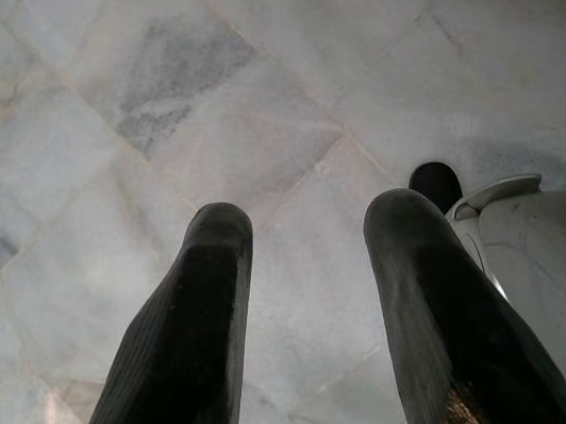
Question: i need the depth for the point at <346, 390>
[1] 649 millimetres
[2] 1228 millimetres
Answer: 1

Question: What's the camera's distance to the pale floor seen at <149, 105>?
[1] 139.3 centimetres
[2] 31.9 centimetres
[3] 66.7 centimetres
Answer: 3

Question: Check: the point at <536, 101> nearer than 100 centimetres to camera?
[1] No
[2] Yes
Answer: 2

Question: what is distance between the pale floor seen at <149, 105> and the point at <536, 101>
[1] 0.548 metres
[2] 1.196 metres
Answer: 1

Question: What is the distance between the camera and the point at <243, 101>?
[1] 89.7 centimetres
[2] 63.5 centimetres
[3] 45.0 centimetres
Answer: 2

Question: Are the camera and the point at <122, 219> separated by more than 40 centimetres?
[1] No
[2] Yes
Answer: 2

